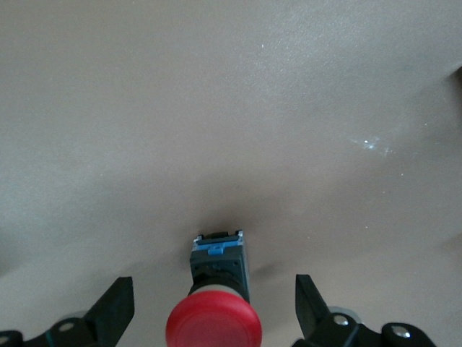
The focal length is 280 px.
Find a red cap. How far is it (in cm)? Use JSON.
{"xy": [212, 318], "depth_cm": 10.7}
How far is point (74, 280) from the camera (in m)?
0.184
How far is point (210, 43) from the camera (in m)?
0.162
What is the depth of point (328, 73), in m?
0.165
